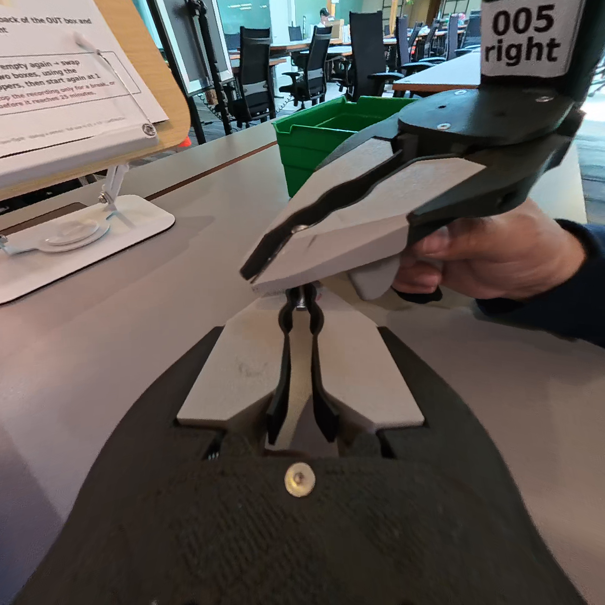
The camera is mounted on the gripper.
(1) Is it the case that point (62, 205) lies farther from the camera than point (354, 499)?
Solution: Yes
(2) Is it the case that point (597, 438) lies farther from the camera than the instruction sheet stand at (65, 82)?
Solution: No
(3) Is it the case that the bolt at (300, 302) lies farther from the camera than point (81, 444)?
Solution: No
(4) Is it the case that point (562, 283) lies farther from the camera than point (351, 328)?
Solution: Yes
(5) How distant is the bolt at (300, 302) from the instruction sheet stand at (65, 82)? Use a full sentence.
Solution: The distance from the instruction sheet stand at (65, 82) to the bolt at (300, 302) is 317 mm.
